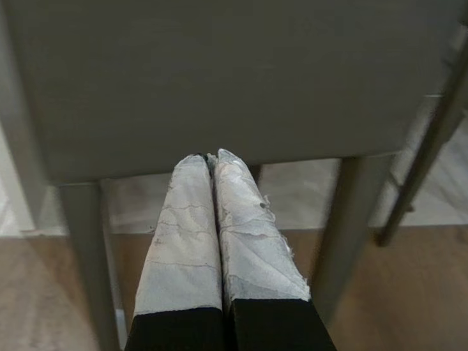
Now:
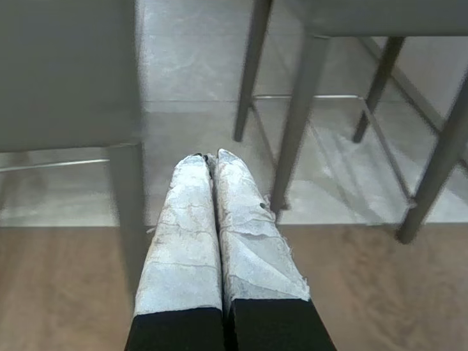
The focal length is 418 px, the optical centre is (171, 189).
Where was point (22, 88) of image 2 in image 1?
[326, 97]
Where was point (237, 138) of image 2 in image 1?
hidden
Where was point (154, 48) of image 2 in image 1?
hidden
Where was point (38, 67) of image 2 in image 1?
[352, 76]
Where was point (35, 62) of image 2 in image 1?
[351, 71]
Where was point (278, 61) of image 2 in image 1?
hidden
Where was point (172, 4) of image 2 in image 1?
hidden
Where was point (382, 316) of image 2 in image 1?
out of view
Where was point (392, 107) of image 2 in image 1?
out of view
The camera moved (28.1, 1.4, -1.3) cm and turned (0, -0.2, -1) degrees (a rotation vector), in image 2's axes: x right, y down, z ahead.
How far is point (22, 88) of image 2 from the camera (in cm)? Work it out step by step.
In image 1: (326, 97)
Lens distortion: small
Without the rotation = (326, 97) rotated by (0, 0.2, 1) degrees = (329, 100)
Parallax in x = 329 - 22 = 307 px
Pixels from centre = 329 - 171 = 158 px
Depth = (focal length * move right - pixels from centre * move ahead) / parallax = (418 * 28.1 - 158 * (-1.3)) / 307 = (11745.8 - (-205.4)) / 307 = 11951.2 / 307 = 38.9 cm
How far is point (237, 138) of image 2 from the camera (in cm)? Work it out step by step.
In image 1: hidden, so can't triangulate
Estimated depth: about 130.1 cm
